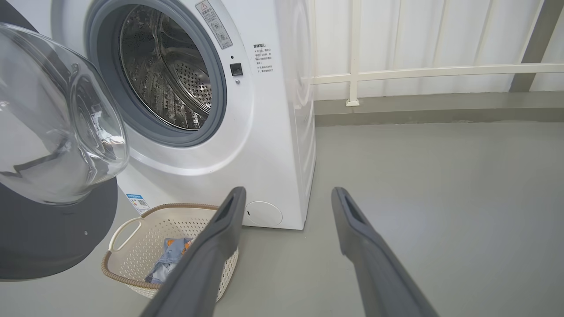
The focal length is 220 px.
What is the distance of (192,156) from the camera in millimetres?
553

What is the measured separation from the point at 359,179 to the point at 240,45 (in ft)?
1.917

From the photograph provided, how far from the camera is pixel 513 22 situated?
83.7 centimetres

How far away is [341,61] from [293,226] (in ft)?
2.841

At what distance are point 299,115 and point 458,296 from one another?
488mm

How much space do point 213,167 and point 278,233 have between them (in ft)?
0.846

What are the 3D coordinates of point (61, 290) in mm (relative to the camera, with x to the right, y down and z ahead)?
(-597, 365, 549)

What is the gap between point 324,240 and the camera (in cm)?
56.9

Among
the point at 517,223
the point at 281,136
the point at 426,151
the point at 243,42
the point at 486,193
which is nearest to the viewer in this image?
the point at 243,42

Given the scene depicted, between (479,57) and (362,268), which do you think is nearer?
(362,268)

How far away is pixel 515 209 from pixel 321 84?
0.924 meters

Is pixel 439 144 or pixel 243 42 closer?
pixel 243 42

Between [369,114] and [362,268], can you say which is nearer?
[362,268]

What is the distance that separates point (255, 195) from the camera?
0.549m

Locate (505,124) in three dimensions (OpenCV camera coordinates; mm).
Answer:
(993, -144, 918)

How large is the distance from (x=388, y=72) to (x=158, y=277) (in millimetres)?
1167

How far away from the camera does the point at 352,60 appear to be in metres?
1.031

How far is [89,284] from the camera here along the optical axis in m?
0.558

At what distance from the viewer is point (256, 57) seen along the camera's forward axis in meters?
0.372

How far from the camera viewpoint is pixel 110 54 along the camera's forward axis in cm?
46.9

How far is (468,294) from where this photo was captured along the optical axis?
40.4cm

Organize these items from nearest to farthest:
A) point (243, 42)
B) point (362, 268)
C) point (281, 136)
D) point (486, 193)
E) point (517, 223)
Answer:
point (362, 268)
point (243, 42)
point (281, 136)
point (517, 223)
point (486, 193)

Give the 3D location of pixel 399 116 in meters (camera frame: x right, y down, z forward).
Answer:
(0.587, -0.198, 1.071)
